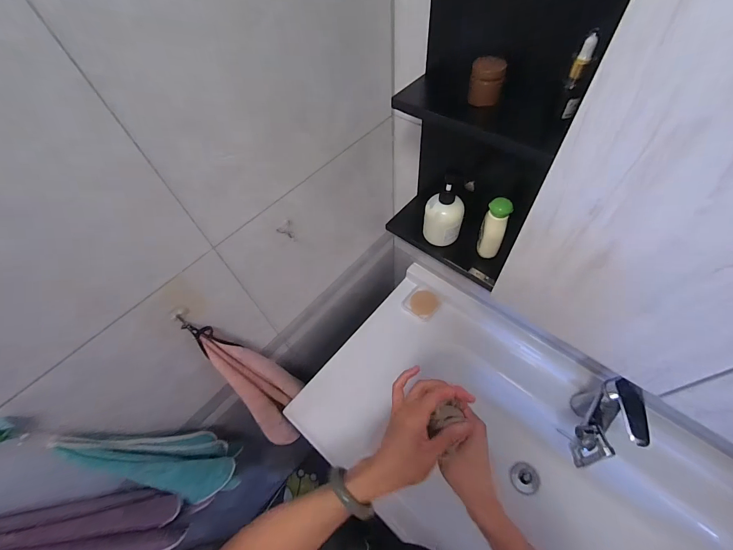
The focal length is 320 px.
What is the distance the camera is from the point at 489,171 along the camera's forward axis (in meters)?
0.532

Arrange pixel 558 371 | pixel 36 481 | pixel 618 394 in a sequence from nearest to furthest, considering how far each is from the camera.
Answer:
pixel 36 481
pixel 618 394
pixel 558 371

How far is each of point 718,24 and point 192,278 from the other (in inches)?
22.11

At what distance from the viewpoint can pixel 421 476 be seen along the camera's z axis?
1.182ft

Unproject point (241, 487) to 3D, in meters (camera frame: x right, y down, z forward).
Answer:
(-0.432, 0.735, 1.113)

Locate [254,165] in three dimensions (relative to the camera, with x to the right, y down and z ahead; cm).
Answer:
(-14.9, -14.5, 42.7)

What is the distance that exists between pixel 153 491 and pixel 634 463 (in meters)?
0.972

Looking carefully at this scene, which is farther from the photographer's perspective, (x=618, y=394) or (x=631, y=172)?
(x=618, y=394)

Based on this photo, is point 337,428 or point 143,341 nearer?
point 143,341

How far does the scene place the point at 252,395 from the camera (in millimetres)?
656

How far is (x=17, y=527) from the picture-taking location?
0.443 m

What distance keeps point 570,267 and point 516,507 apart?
2.200ft

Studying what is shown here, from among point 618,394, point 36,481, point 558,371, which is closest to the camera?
point 36,481

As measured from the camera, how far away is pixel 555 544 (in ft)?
2.369

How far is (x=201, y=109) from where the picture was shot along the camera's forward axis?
13.47 inches

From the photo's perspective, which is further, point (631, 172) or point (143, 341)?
point (143, 341)

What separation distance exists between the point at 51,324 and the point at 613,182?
56.5cm

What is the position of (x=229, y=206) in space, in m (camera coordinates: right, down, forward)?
(-0.184, -0.091, 0.432)

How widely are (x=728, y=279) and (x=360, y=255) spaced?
0.608 m

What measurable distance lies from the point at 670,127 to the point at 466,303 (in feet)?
1.959

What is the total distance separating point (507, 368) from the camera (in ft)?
2.528

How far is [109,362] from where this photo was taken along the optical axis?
1.386 feet

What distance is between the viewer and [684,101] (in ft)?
0.740
